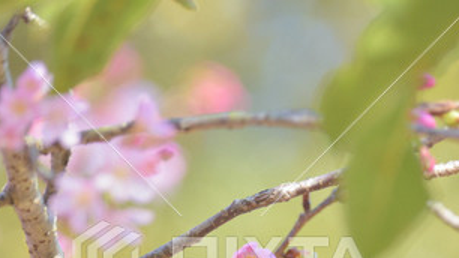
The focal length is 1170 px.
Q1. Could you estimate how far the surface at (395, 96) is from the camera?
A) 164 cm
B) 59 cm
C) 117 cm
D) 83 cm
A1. B) 59 cm

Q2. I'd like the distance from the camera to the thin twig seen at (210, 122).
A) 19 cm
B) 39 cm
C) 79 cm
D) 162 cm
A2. C) 79 cm

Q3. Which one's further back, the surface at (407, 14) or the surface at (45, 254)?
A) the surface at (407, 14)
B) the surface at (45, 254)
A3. B) the surface at (45, 254)

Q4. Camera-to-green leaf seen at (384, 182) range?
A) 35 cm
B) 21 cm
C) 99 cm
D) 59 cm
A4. D) 59 cm

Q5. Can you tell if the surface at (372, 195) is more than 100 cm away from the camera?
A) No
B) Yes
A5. A) No

